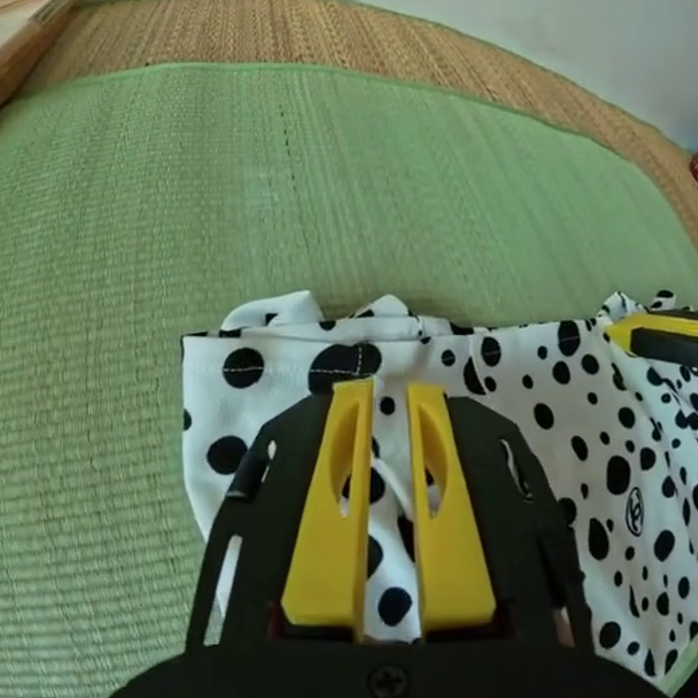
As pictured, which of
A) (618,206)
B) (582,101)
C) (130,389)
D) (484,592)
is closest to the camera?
(484,592)

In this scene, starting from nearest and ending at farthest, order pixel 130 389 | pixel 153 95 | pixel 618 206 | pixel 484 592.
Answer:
pixel 484 592 < pixel 130 389 < pixel 153 95 < pixel 618 206

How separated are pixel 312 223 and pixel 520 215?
22.1 centimetres

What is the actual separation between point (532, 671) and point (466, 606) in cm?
1.8

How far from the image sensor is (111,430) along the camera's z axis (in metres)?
0.185

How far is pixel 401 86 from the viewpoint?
40.7 centimetres

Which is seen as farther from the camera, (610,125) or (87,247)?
(610,125)

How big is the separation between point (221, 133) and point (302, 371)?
245 mm

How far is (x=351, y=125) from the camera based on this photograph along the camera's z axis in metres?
0.345

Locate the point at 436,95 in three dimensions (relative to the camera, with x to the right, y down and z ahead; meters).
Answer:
(0.101, -0.327, 0.419)

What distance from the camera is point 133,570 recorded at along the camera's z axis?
15.6cm

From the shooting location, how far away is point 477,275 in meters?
0.301

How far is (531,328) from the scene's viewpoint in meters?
0.271

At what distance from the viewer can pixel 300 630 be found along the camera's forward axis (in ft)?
0.186

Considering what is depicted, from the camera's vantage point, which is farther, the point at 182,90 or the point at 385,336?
the point at 182,90

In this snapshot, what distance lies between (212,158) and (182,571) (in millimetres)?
297

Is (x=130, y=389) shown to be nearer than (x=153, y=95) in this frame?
Yes

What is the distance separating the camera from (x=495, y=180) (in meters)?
0.370

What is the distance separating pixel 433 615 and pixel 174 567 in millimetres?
163

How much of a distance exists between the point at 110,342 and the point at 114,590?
13.9 centimetres

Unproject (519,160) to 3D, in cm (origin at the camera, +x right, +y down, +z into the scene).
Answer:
(20.1, -23.9, 40.7)

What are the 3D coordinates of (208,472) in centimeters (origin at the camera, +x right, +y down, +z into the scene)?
(-7.1, 5.9, 17.5)

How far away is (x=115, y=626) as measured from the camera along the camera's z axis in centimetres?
13.9
